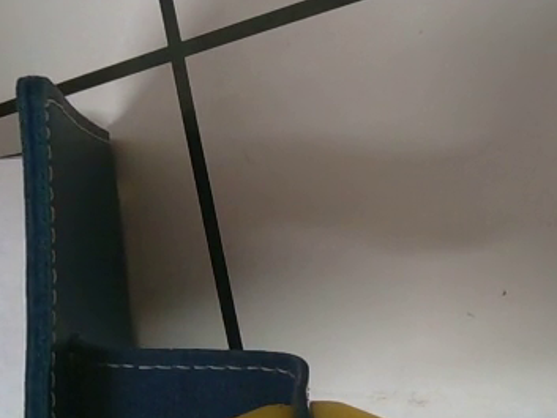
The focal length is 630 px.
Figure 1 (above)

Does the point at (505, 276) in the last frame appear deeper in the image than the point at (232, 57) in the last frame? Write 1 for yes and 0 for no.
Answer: 0
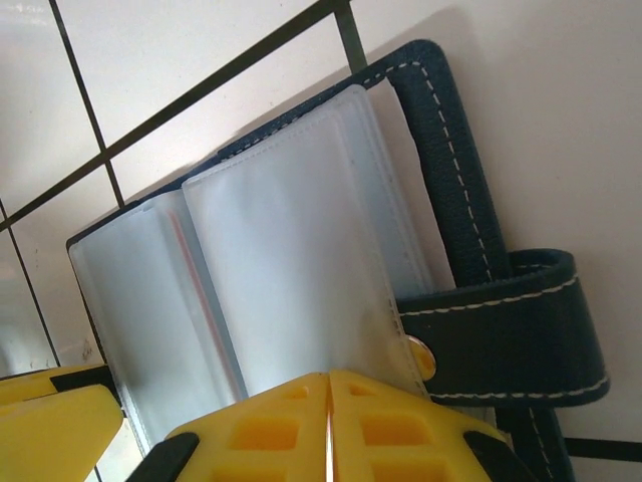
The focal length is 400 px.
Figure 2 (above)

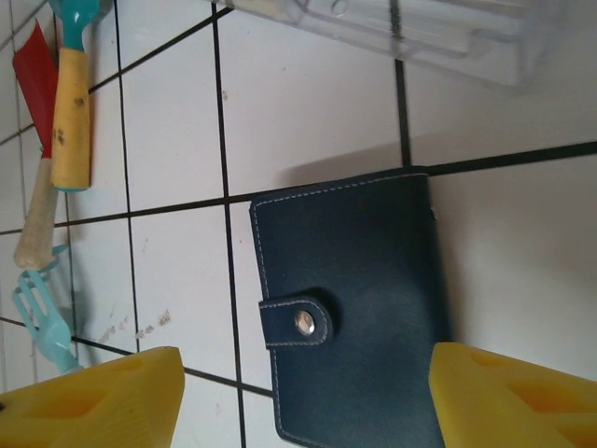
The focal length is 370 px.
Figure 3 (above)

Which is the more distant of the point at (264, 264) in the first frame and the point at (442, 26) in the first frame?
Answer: The point at (264, 264) in the first frame
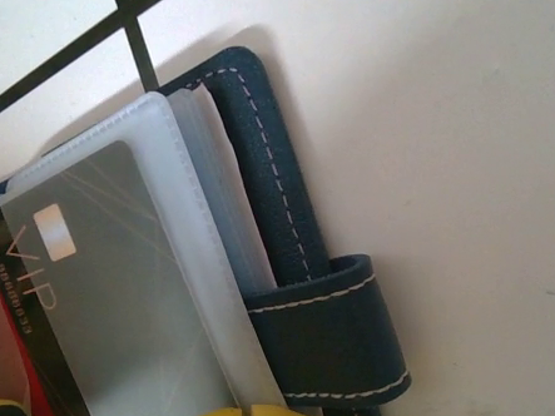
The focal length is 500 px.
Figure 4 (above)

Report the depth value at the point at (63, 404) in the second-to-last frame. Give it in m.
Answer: 0.070 metres
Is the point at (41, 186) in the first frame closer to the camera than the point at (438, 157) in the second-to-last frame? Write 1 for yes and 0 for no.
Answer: 1
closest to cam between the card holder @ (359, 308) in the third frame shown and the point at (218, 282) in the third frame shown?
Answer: The card holder @ (359, 308) in the third frame shown
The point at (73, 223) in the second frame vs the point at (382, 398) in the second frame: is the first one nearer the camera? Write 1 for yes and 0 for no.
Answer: 0
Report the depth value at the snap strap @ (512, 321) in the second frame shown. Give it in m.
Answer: 0.065 metres
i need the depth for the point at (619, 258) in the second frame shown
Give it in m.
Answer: 0.066 metres
